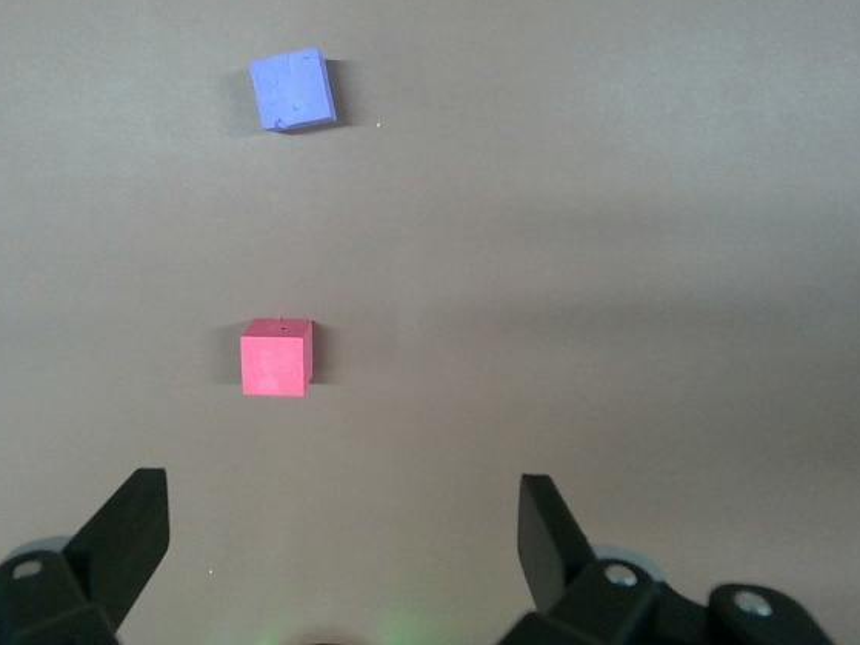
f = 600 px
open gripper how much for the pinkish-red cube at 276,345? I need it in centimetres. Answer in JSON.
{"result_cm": 6.5}
